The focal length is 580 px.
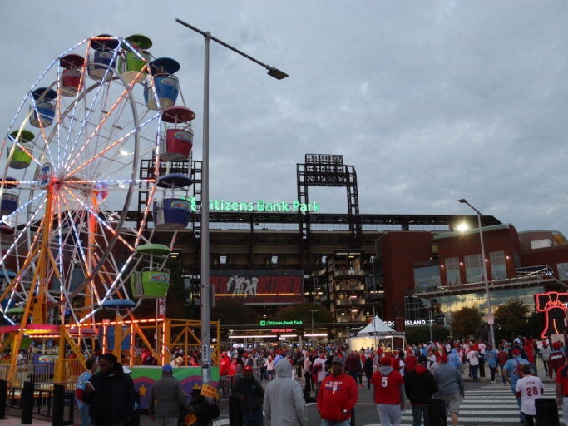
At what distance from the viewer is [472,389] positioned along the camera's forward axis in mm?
22699

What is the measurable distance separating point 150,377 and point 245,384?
7.99 meters

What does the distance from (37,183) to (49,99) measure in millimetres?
4934

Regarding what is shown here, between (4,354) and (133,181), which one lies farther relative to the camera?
(4,354)

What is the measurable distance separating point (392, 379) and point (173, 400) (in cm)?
397

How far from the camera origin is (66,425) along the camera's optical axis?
48.5 feet

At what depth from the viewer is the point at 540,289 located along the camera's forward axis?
74.9m

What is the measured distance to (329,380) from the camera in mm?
8487

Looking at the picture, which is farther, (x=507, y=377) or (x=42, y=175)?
(x=42, y=175)

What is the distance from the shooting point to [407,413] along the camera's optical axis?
16.4 meters

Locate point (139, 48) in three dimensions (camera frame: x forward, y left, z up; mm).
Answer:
(27038, 6745, 7654)

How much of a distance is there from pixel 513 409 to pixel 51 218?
1926cm

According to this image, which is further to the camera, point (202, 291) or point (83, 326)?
point (83, 326)

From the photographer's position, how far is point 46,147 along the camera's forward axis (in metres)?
26.3

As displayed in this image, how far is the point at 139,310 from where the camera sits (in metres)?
72.1

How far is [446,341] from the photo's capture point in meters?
67.0

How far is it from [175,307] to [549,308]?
44580 mm

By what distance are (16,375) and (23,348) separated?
2479mm

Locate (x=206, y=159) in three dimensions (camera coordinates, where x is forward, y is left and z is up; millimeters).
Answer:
(14688, 1958, 1357)

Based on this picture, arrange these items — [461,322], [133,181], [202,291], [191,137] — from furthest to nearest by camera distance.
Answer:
[461,322]
[191,137]
[133,181]
[202,291]

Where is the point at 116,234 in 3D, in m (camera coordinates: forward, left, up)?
(20.59, 5.93, -0.75)

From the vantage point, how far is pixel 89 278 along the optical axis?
21.5 metres

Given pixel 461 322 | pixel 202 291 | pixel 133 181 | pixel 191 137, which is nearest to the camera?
pixel 202 291
